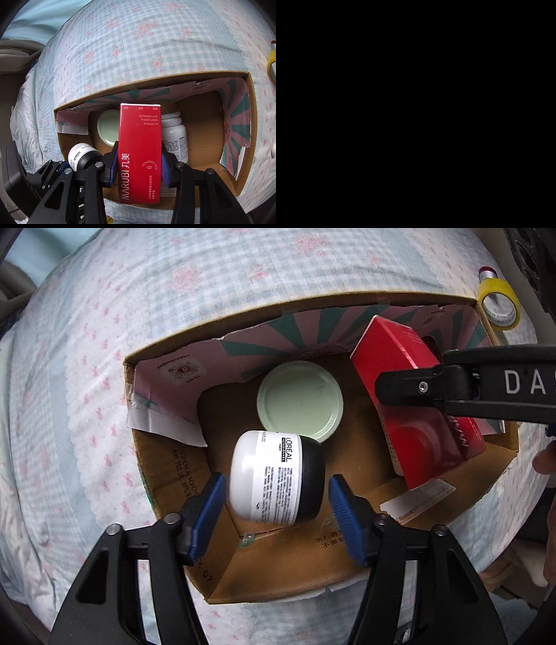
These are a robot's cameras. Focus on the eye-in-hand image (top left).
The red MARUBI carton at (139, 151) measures 3.9 cm across.
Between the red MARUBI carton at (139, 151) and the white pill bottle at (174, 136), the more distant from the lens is the white pill bottle.
